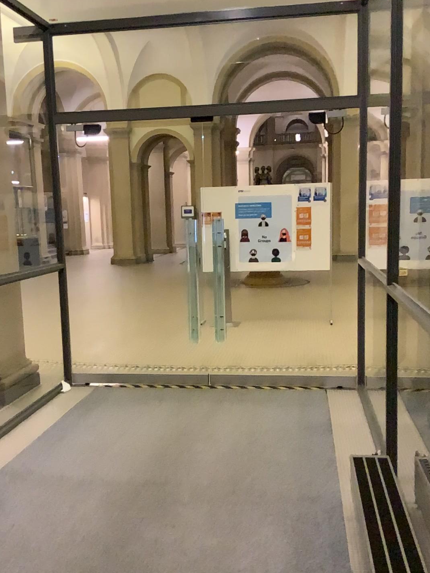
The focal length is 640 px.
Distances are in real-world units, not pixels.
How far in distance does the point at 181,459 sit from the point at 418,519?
1.61m

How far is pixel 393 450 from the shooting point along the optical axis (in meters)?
2.91

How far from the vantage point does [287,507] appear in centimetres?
339

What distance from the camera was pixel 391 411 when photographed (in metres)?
2.93

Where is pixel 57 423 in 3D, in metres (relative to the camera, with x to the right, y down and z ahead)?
(-1.18, 1.03, 4.77)

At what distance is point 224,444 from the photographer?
434 cm

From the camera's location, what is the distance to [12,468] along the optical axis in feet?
13.0

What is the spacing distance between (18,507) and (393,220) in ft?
8.53

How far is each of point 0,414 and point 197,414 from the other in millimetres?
1502

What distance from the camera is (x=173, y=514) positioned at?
11.0ft

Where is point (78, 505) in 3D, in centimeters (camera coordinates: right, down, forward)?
(-74, 119, 347)

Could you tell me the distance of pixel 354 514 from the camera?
278cm

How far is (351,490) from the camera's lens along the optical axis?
2.96m

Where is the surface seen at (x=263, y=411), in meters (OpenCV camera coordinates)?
(0.38, 0.97, 4.95)

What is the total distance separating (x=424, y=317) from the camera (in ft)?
7.75
